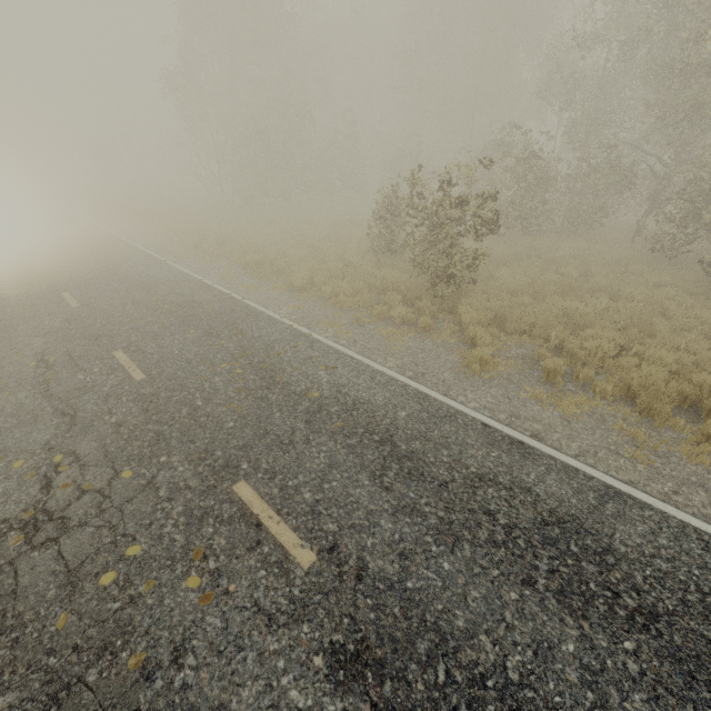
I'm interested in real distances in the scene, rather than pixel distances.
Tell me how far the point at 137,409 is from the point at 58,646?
3421mm

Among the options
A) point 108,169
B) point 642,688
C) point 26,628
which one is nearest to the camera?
point 642,688

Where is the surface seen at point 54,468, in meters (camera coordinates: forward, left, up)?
(4.95, 4.18, -1.57)

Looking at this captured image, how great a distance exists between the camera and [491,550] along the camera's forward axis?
3953 mm

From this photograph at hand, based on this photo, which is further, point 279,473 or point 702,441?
point 702,441

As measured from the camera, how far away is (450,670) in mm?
3037

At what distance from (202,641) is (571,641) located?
335cm

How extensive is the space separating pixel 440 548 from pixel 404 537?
0.40 meters

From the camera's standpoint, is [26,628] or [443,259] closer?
[26,628]

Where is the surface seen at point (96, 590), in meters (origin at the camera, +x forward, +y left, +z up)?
(3.60, 2.63, -2.38)

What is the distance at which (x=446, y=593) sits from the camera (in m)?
3.56

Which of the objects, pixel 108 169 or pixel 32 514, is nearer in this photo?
pixel 32 514

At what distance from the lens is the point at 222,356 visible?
24.7 ft

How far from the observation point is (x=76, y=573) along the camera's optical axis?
3.74 m

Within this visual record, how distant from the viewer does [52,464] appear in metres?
5.00

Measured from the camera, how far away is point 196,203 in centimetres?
2566

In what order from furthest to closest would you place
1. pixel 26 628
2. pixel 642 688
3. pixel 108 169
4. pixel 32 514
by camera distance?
pixel 108 169
pixel 32 514
pixel 26 628
pixel 642 688

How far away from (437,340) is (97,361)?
24.5 ft

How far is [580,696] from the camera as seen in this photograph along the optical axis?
114 inches

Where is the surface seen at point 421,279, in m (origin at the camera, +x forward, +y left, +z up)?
(12.16, -2.26, 2.60)

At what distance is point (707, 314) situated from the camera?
9.38m

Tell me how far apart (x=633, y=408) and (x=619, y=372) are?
1038 millimetres
